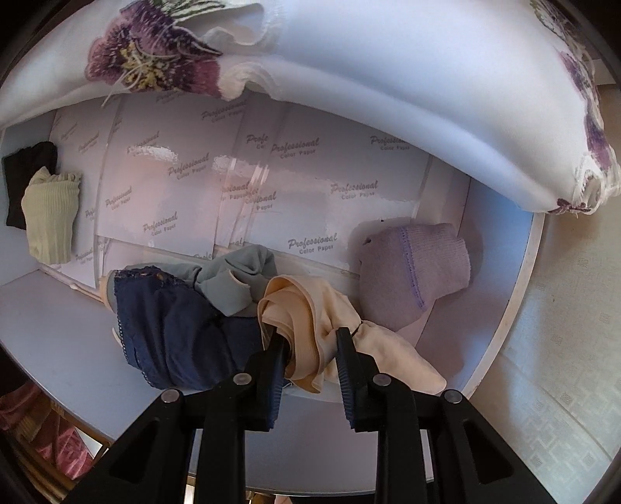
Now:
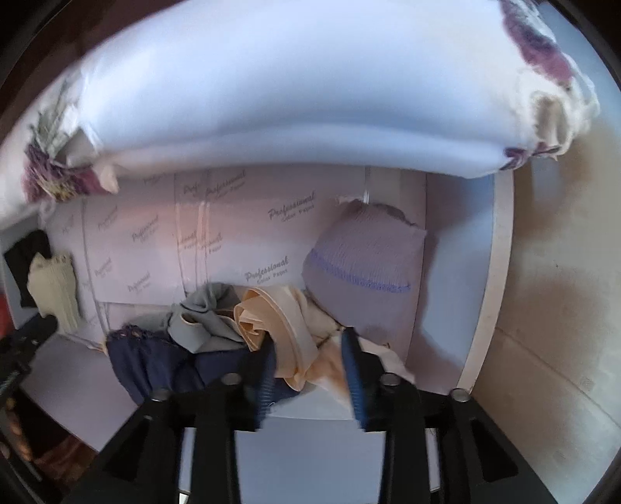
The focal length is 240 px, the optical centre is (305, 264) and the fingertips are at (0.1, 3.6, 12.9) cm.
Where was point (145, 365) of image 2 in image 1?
[164, 314]
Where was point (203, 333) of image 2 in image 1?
[246, 297]
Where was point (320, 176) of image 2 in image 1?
[385, 173]
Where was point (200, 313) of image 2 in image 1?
[248, 274]
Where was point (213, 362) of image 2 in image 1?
[242, 327]
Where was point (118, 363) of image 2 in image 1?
[128, 305]
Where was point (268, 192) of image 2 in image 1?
[336, 167]
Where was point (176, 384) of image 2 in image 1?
[198, 345]
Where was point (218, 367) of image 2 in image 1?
[246, 334]
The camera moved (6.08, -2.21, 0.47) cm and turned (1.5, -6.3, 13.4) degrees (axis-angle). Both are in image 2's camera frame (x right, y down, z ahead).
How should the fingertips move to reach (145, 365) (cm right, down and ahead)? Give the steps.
Match in image 1: (164, 314)
Lens distortion: too large to triangulate
Estimated depth ≈ 16.0 cm
Right of the camera ≈ -13.8 cm
Down from the camera ≈ 8.8 cm
From the fingertips = (right, down, depth) - fingertips = (-13.8, 8.8, 16.0) - (0.1, 3.6, 12.9) = (-13.9, 5.2, 3.1) cm
Between the fingers? no
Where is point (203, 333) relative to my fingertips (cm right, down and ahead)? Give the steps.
Match in image 1: (246, 297)
Lens distortion: too large to triangulate
Estimated depth ≈ 17.0 cm
Right of the camera ≈ -8.0 cm
Down from the camera ≈ 5.4 cm
From the fingertips = (right, down, depth) - fingertips = (-8.0, 5.4, 17.0) - (0.1, 3.6, 12.9) = (-8.1, 1.8, 4.1) cm
Between the fingers? no
